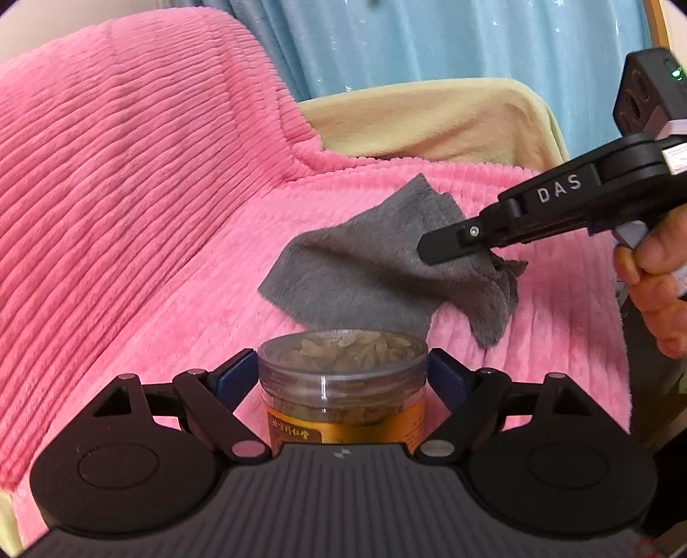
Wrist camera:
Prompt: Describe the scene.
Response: A black gripper holds a round, clear container with an orange label over a ribbed pink cover. A crumpled cloth lies behind it, and a hand holds another black device marked "DAS" at the right. Blue fabric hangs in the background.

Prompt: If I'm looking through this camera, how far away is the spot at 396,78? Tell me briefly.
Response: Roughly 23.1 in.

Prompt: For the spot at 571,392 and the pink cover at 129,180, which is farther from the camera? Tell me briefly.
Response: Farther: the pink cover at 129,180

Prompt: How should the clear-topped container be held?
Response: Upright, with a gentle grip around its sides.

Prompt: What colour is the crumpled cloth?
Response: Dark grey.

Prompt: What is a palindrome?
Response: It is a word or phrase that reads the same forwards and backwards, such as "level".

